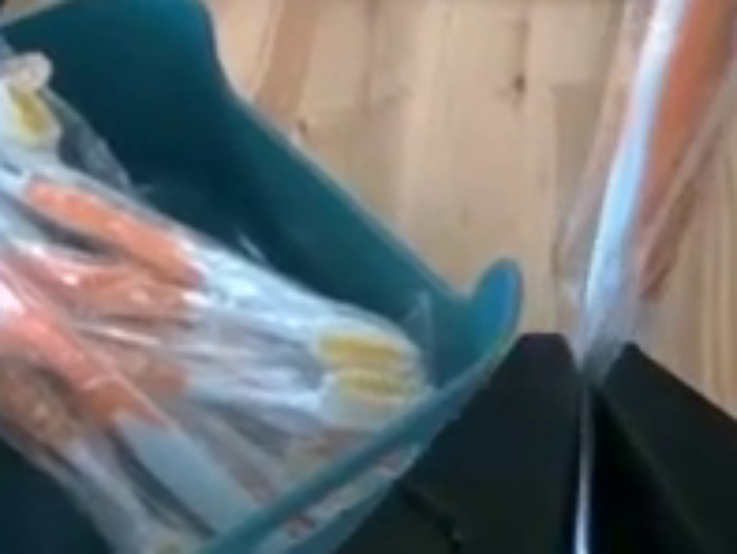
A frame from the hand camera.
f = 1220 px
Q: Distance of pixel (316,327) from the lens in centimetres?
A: 33.5 cm
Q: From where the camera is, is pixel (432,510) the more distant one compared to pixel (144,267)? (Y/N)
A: N
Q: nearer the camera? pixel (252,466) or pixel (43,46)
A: pixel (252,466)
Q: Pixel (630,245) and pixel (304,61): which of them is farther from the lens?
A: pixel (304,61)
